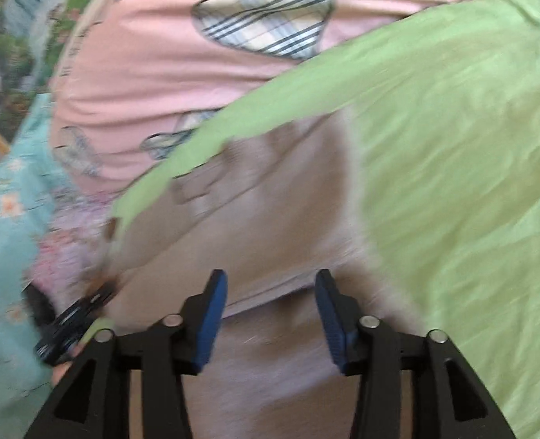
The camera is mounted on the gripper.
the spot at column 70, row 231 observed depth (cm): 53
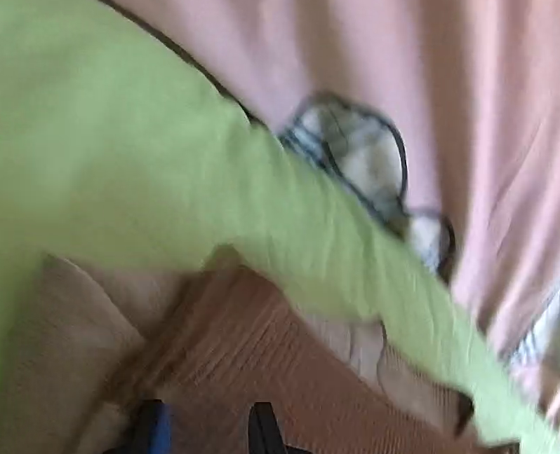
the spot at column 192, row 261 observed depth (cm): 18
